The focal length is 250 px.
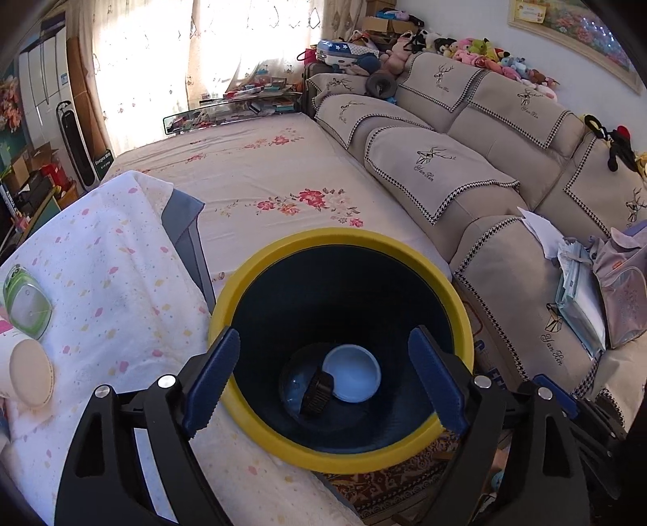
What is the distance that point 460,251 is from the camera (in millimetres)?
772

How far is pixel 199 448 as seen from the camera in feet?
0.316

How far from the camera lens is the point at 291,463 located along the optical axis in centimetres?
12.9

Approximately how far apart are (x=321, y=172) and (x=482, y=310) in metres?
1.006

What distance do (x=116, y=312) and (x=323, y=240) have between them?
8.25 inches

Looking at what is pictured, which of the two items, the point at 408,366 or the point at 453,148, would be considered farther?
the point at 453,148

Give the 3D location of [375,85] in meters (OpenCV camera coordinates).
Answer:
(0.416, -1.383, 1.508)

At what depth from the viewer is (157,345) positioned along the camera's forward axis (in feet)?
0.442

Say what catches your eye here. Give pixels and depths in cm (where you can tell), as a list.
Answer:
- green-rimmed lid (28, 302)
- white lid (352, 378)
- yellow-rimmed bin (279, 445): 13.7 cm
- brown tray (318, 395): 27.1 cm
- paper cup (25, 374)
- beige sofa (505, 134): 88.9 cm

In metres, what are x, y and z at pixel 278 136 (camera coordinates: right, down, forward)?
(-0.298, -0.915, 1.569)

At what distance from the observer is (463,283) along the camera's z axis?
0.747m

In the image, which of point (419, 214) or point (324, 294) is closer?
point (324, 294)

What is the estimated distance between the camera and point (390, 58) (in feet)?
4.808

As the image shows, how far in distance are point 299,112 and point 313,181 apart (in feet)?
4.132

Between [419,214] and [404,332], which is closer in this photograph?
[404,332]

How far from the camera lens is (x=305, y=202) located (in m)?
1.070

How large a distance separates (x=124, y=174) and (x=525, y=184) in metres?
1.405

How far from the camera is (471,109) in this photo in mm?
1049
